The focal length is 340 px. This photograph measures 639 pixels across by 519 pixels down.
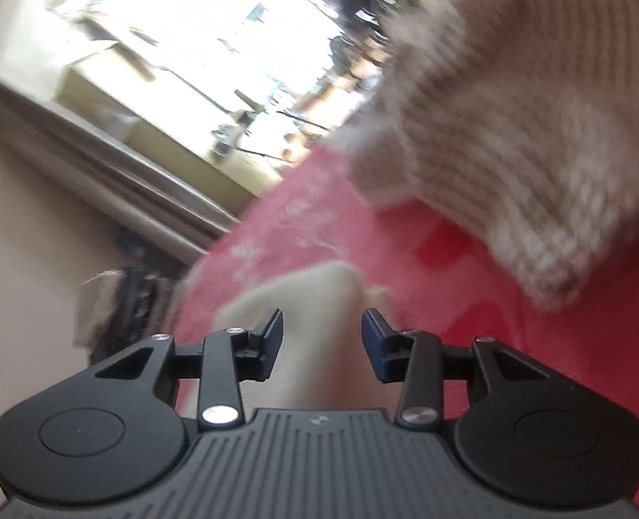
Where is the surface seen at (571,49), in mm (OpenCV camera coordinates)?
(155, -128, 132)

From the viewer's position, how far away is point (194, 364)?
0.294ft

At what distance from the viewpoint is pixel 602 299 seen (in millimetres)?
124

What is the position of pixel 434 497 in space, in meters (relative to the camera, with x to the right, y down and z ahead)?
(0.016, 0.034, 0.037)

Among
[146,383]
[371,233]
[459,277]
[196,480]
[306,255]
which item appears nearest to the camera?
[196,480]

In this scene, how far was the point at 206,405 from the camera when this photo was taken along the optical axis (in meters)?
0.06

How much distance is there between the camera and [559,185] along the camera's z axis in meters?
0.13

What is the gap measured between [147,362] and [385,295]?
20.8 cm

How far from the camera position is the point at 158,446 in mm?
46

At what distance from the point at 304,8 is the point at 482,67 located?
115.28 inches

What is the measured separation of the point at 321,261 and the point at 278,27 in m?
2.89

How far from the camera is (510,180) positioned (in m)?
0.16

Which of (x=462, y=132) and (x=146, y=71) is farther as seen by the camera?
(x=146, y=71)

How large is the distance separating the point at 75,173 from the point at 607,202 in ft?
7.24

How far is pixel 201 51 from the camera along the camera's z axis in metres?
2.58

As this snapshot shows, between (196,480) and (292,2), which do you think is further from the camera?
(292,2)

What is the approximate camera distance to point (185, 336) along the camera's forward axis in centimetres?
68.4
